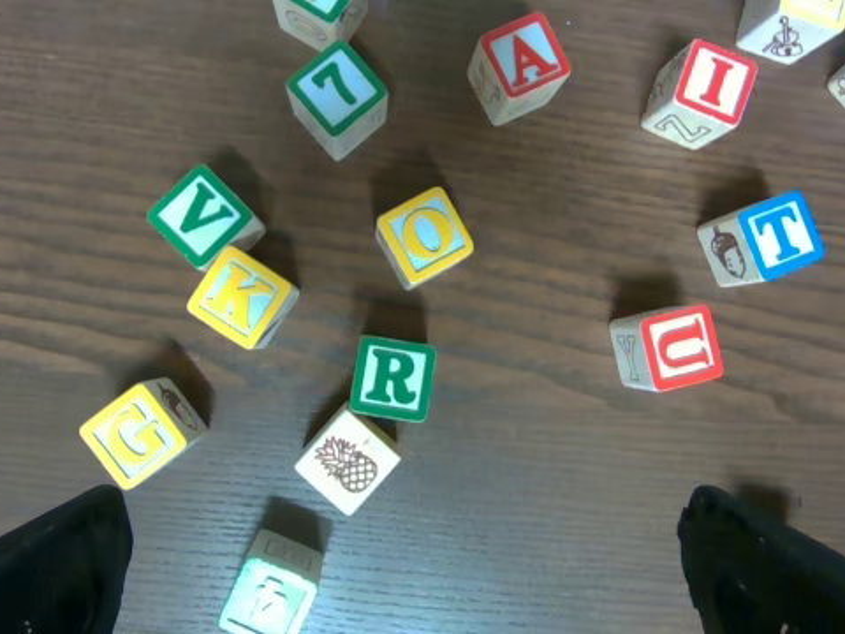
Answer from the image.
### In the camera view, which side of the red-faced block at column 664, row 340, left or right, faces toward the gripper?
left

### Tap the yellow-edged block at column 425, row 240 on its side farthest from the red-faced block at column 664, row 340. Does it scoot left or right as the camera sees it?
right

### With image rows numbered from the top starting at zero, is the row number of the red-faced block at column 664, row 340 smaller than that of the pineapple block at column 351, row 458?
yes

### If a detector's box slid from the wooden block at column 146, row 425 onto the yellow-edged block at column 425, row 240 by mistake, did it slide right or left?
right

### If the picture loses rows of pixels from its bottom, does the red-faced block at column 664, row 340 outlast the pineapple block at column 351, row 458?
yes

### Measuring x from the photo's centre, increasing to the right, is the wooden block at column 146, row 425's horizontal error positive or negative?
negative

